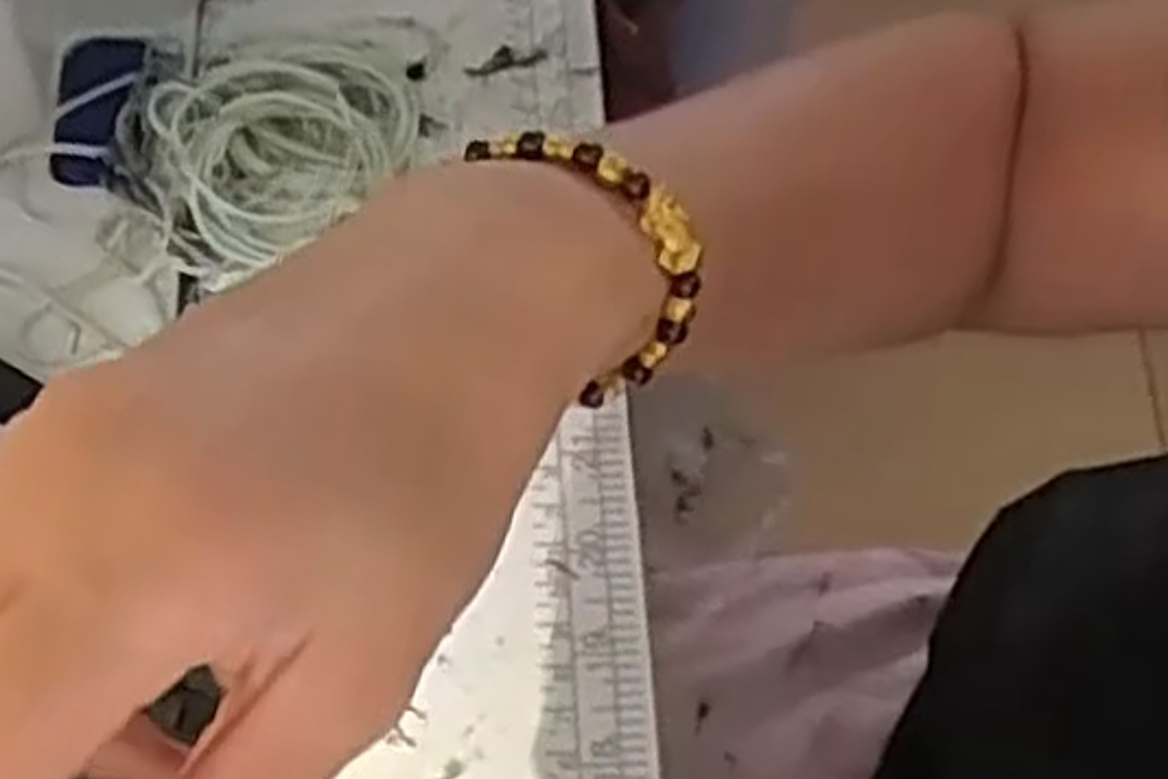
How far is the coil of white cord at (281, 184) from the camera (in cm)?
41.2
